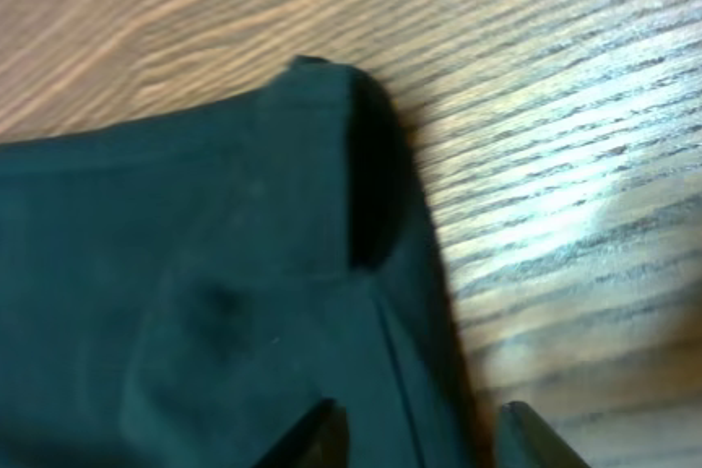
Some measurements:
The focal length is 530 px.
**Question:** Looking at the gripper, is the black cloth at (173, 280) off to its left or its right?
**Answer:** left

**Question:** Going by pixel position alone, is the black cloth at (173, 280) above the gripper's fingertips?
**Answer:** yes

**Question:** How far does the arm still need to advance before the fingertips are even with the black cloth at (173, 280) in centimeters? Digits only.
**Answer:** 7.7

